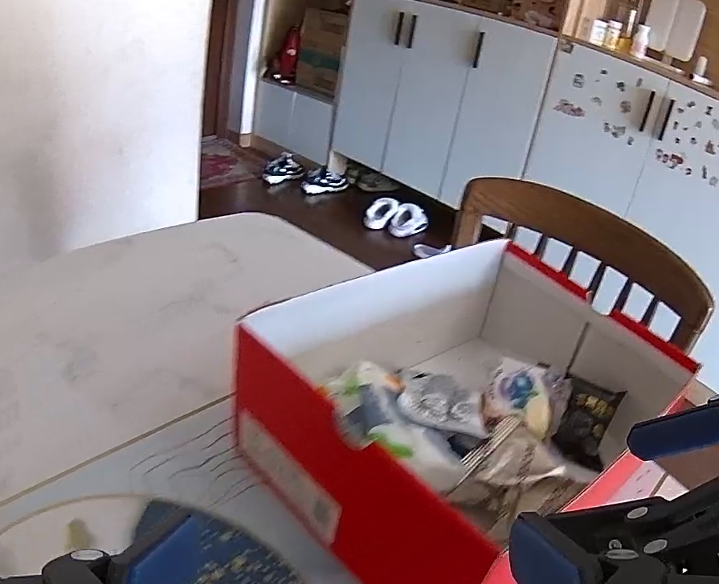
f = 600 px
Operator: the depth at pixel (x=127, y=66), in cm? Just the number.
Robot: 116.4
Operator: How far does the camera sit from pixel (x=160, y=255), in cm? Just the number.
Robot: 62.3
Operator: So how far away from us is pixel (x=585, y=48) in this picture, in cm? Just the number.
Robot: 181.6
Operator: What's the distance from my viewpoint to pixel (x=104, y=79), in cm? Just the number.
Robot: 114.3
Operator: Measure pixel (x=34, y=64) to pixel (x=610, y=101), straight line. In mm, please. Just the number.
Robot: 1667
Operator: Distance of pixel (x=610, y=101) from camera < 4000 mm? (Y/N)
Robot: Y.
